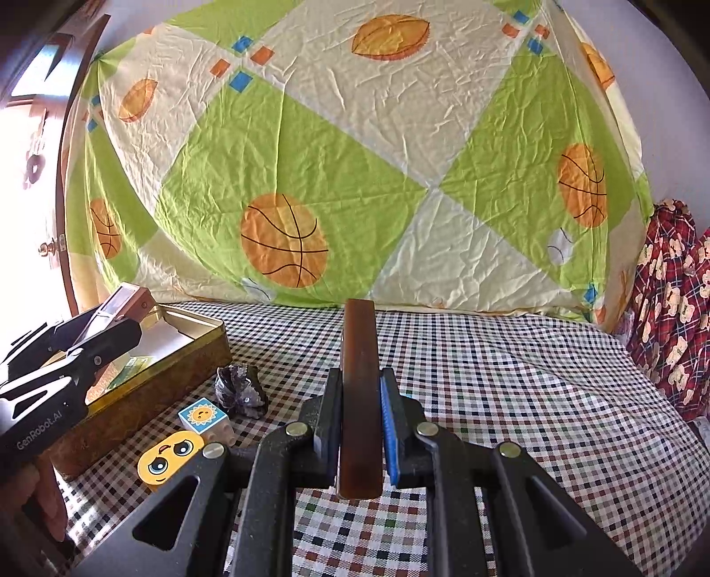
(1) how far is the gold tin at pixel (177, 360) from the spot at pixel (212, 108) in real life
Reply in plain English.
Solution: Straight-line distance, the spot at pixel (212, 108) to the gold tin at pixel (177, 360): 434 mm.
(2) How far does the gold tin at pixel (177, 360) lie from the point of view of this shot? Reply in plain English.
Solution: The z-distance from the camera to the gold tin at pixel (177, 360) is 236 mm.
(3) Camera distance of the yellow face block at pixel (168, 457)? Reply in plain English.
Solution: From where the picture was taken, the yellow face block at pixel (168, 457) is about 136 mm away.
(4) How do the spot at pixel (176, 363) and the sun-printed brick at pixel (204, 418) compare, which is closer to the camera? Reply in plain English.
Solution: Of the spot at pixel (176, 363) and the sun-printed brick at pixel (204, 418), nearest the camera position is the sun-printed brick at pixel (204, 418).
